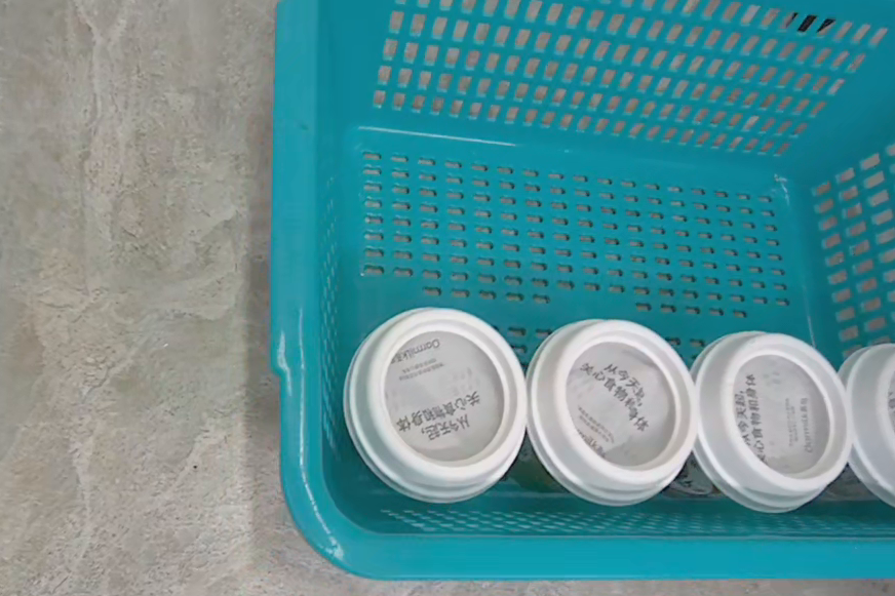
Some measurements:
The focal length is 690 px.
Input: distance camera the teal basket at (595, 119)
No need to be exact. Use a full sentence.
Output: Along the camera's viewing axis, the teal basket at (595, 119) is 373 mm out.
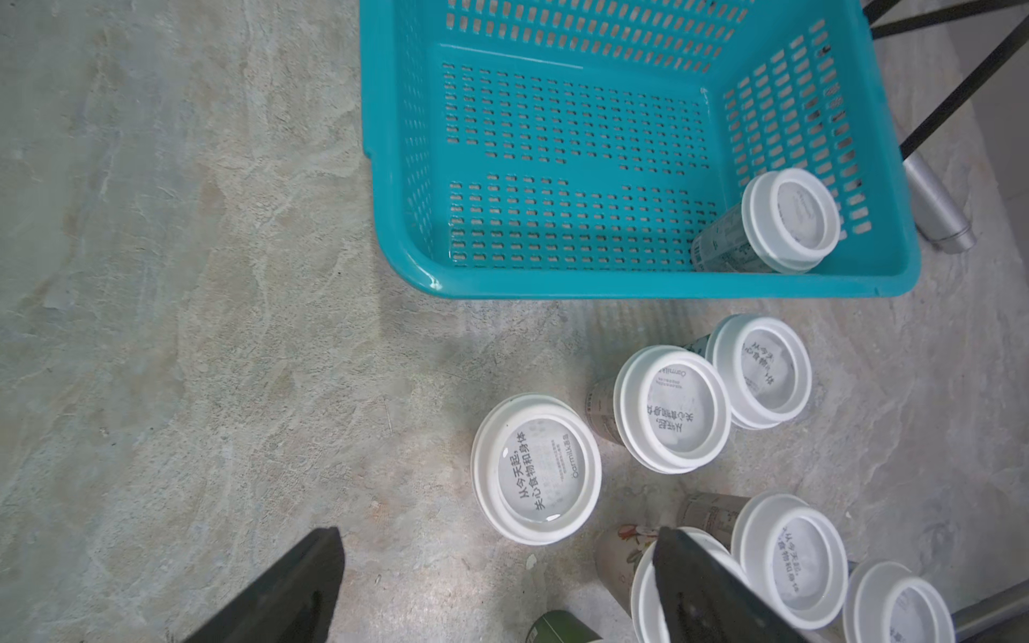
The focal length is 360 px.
Input: distance camera the teal basket at (569, 128)
No need to be exact. Use a full sentence.
Output: Along the camera's viewing axis, the teal basket at (569, 128) is 306 mm out.
